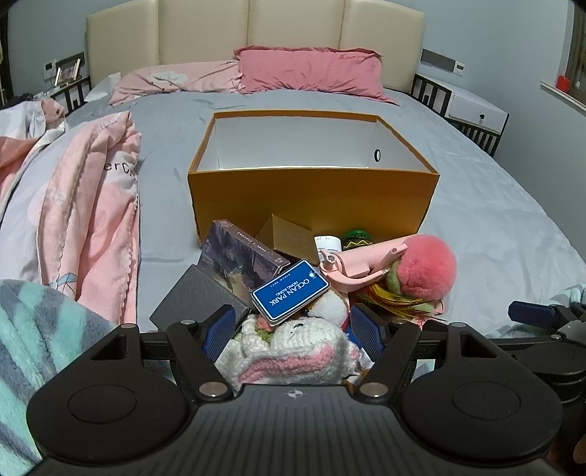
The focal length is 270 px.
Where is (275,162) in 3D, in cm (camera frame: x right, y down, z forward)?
(-3.4, -14.9, 48.4)

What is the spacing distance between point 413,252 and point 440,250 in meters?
0.034

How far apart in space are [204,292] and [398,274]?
0.648ft

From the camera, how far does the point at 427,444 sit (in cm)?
3.9

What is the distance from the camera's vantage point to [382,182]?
0.949ft

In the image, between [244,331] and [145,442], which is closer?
[145,442]

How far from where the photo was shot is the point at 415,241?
0.285 meters

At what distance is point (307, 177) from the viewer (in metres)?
0.277

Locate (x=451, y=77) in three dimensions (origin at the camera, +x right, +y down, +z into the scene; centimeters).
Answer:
(96.6, -102.5, 123.5)

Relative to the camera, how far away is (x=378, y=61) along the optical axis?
1.081 metres

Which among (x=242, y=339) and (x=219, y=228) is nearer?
(x=242, y=339)

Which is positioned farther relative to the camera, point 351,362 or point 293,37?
point 293,37

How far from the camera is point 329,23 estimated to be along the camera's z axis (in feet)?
3.280

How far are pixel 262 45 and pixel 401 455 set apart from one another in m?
1.444

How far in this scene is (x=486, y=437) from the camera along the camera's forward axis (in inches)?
1.37

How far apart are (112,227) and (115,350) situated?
301mm

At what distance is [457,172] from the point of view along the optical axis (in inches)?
22.60
